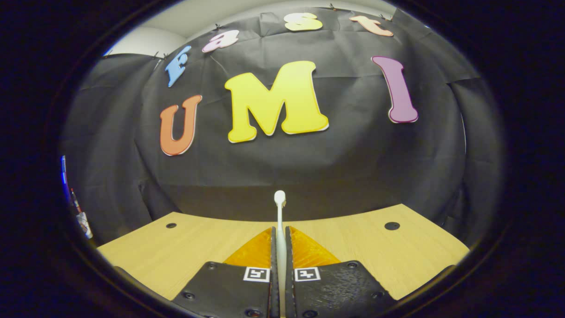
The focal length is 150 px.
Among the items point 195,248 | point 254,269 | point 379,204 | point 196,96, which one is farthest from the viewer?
point 196,96

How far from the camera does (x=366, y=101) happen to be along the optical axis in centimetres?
39.5

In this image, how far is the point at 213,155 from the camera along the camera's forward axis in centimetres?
54.3

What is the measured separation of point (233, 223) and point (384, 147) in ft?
2.169

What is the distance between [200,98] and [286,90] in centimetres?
40.4

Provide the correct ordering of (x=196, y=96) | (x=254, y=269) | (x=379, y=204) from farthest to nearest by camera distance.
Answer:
(x=196, y=96) > (x=379, y=204) > (x=254, y=269)

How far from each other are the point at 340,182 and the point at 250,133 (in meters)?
0.368

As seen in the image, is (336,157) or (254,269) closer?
(254,269)

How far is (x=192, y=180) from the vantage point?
557mm

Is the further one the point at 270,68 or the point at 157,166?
the point at 157,166

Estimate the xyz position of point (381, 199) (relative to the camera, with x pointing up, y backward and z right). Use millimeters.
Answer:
(-176, -463, 384)

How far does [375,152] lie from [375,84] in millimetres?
267

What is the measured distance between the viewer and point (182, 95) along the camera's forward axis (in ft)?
1.913

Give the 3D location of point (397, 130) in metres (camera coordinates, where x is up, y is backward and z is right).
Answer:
(0.113, -0.382, 0.389)

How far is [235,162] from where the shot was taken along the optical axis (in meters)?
0.525

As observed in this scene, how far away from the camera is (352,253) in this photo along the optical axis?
282mm

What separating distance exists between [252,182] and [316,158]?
0.777 feet

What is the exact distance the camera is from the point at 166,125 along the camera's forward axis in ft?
1.961

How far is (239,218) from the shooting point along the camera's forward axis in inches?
22.02

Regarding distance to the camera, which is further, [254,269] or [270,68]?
[270,68]

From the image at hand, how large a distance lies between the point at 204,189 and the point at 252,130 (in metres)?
0.339

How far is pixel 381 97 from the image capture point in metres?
0.372

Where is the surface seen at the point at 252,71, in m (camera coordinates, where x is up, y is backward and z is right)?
(0.403, -0.498, -0.119)
